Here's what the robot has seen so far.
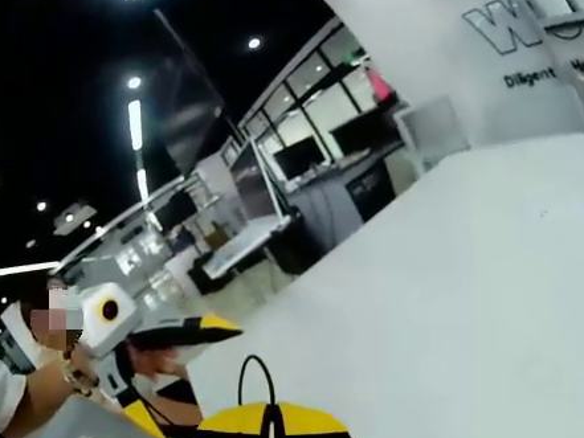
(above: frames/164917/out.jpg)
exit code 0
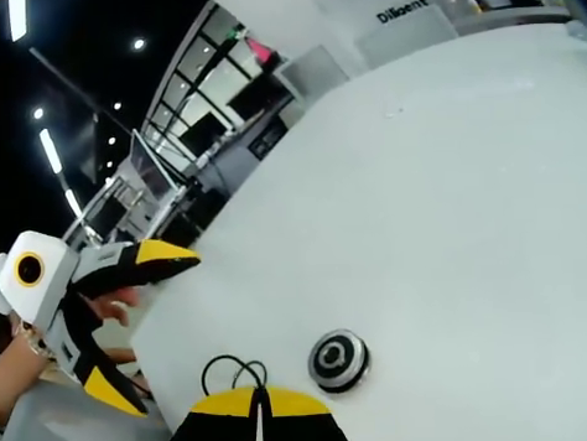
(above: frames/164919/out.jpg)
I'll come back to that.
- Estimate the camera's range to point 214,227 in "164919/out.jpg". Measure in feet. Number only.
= 2.0
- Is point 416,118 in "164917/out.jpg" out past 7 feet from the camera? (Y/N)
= N
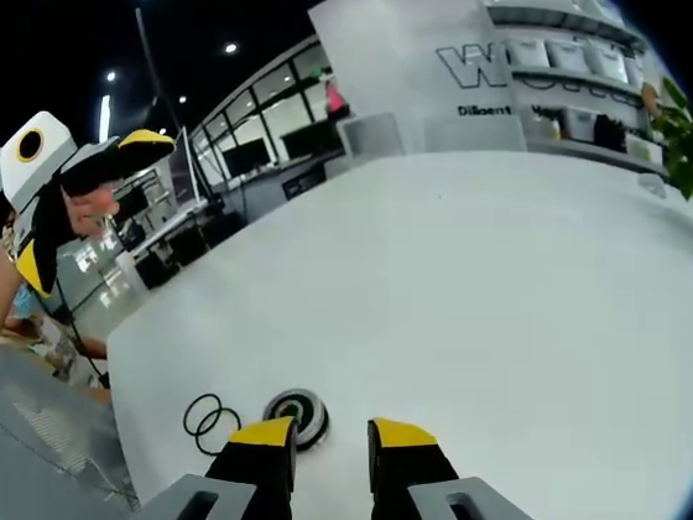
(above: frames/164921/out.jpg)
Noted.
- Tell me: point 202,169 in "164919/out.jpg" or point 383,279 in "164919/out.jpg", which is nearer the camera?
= point 383,279 in "164919/out.jpg"
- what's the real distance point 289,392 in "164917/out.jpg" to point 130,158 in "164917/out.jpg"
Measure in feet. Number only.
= 13.9
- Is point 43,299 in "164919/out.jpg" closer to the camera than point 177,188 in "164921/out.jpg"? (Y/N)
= Y
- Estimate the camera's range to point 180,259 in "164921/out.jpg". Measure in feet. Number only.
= 10.6
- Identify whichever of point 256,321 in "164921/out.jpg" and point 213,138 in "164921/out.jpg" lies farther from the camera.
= point 213,138 in "164921/out.jpg"
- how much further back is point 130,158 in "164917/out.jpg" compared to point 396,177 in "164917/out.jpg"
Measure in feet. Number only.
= 4.6
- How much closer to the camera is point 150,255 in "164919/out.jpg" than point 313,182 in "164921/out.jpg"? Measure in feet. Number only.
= 6.8
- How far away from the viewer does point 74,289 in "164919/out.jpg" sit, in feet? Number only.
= 0.5
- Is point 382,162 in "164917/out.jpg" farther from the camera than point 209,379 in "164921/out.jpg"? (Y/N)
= Y
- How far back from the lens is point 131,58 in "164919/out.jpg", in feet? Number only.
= 8.3
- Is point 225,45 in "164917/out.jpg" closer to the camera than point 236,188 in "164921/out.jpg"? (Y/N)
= N
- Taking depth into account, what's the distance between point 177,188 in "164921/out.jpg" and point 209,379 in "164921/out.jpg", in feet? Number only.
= 2.6
